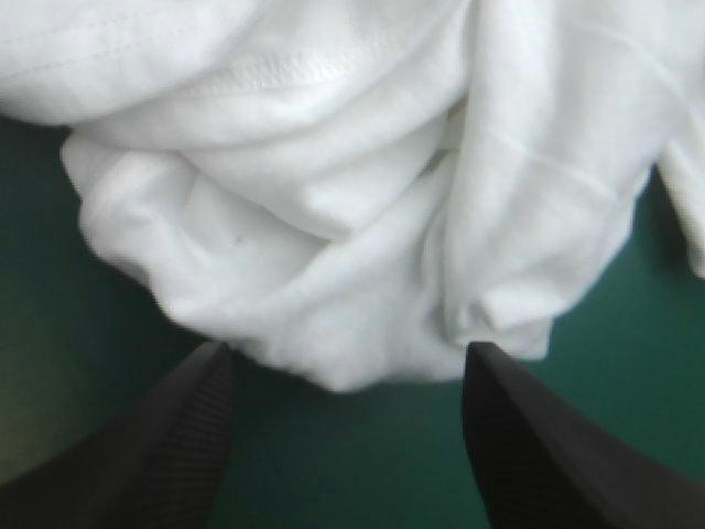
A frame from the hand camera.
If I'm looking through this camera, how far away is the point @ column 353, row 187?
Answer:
14.5 centimeters
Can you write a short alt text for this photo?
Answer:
A crumpled white cloth lies on a dark green surface in front of two dark gripper fingers.
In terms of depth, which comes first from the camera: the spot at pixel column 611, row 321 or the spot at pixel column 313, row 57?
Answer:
the spot at pixel column 313, row 57
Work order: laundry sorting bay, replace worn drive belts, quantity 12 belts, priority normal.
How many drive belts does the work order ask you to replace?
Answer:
12 belts
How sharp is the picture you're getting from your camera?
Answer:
It's rather soft and blurry, especially around the gripper fingers.
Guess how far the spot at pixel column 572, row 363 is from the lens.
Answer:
18.2 centimeters
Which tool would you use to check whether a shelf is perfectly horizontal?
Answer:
A spirit level
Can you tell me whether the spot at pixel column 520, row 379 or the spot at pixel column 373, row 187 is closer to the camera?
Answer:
the spot at pixel column 520, row 379
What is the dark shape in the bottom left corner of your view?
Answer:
It looks like one of my gripper's fingers, out of focus.
